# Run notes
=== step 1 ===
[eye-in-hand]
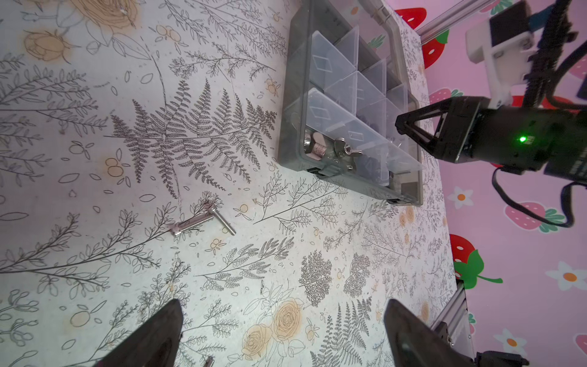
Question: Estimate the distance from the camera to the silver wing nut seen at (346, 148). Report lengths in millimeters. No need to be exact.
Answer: Somewhere near 307 millimetres.

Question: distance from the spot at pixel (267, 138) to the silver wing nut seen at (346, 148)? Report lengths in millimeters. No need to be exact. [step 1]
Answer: Around 132 millimetres.

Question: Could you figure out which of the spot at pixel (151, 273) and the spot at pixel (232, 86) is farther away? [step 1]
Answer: Probably the spot at pixel (232, 86).

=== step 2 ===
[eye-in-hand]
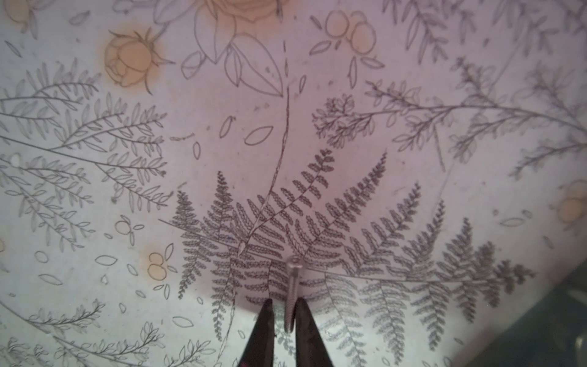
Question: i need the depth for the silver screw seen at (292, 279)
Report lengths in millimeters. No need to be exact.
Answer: 91 millimetres.

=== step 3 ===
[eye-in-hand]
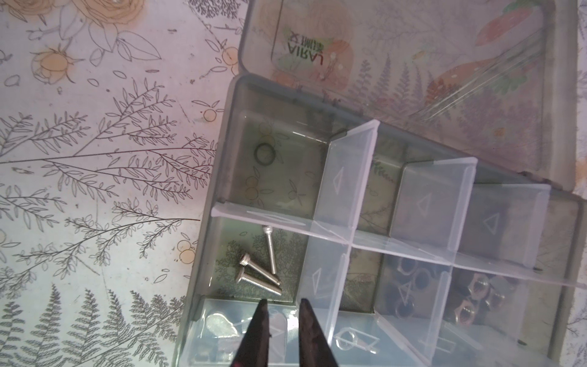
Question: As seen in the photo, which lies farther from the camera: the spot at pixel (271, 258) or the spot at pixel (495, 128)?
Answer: The spot at pixel (495, 128) lies farther out.

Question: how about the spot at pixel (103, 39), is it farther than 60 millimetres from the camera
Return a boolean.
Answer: True

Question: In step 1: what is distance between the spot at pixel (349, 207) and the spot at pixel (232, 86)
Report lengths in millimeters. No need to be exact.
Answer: About 225 millimetres.

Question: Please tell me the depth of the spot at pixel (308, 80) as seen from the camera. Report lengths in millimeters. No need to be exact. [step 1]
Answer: Close to 215 millimetres.

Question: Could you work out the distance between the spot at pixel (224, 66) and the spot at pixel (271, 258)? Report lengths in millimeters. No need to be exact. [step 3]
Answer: I'd say 130 millimetres.

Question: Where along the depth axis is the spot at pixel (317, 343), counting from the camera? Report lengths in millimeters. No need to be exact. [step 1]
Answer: The camera is 253 millimetres from the spot at pixel (317, 343).

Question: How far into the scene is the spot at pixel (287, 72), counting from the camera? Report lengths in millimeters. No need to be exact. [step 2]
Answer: I'd estimate 74 millimetres.

